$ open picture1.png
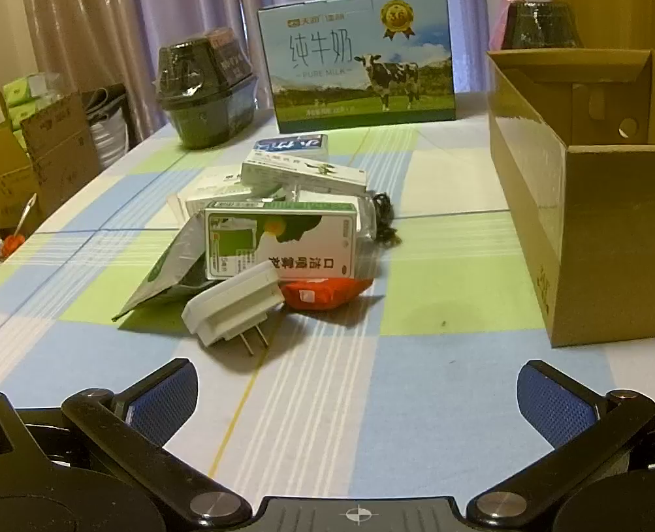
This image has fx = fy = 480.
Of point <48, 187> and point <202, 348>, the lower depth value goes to point <202, 348>.
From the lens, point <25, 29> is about 1634 millimeters away.
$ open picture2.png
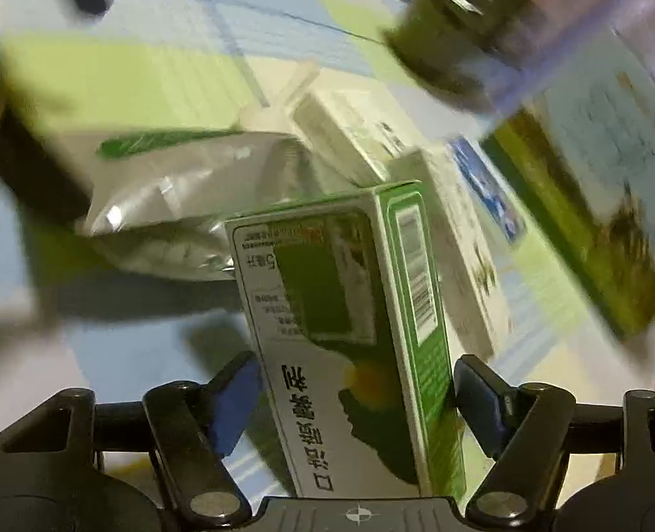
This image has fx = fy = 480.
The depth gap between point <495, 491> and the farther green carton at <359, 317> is 54 millimeters.
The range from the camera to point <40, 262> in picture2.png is 166 millimeters.
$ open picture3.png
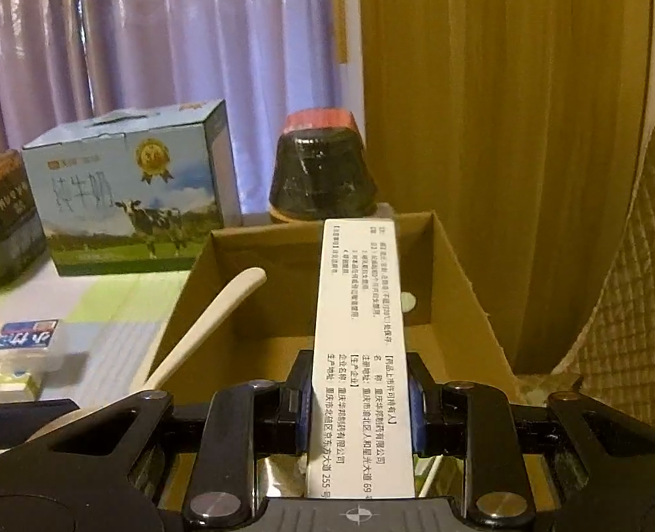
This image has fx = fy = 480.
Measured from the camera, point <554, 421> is 81 millimeters away.
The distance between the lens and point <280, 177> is 560 millimeters.
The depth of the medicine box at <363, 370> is 119 millimeters.
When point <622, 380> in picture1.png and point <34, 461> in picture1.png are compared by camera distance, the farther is point <622, 380> in picture1.png.
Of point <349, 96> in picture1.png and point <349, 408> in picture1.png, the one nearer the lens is point <349, 408> in picture1.png.
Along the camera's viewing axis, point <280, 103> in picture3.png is 1450 millimeters out.
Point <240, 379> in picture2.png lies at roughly 117 millimeters from the camera.
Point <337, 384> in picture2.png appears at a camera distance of 122 millimeters.
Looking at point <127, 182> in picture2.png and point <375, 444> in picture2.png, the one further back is point <127, 182> in picture2.png.
